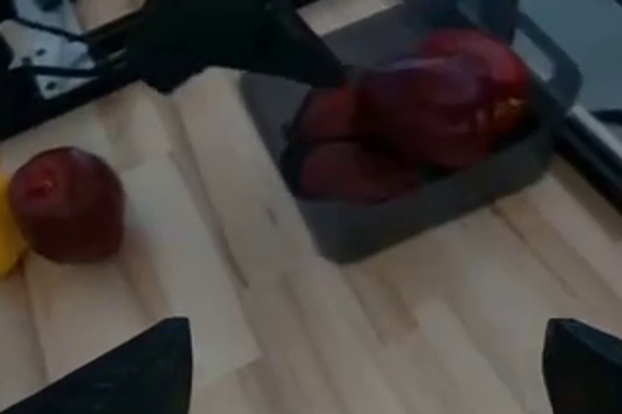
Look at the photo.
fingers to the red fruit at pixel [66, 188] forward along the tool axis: 28.9 cm
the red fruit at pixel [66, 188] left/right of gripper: left
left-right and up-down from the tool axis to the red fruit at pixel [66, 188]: left by 17.1 cm and down by 5.5 cm
